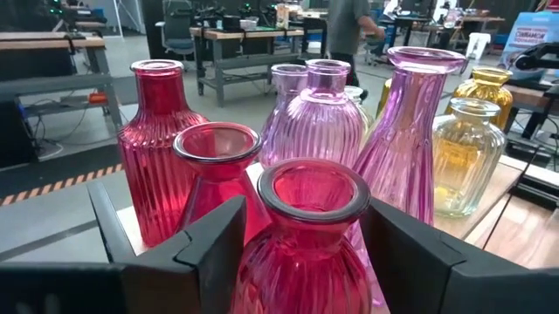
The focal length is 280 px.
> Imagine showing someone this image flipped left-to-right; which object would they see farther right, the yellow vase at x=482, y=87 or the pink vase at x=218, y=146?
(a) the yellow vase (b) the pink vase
b
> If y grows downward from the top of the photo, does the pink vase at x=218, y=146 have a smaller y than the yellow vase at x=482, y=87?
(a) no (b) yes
a
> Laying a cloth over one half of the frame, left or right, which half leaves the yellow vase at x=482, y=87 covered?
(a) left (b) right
b
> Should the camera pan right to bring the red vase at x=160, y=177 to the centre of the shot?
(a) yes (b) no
b
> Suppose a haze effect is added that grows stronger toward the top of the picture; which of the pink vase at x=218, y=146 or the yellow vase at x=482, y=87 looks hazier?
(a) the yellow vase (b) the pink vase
a
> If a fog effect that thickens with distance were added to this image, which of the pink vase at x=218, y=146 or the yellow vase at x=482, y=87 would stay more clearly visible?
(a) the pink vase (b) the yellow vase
a
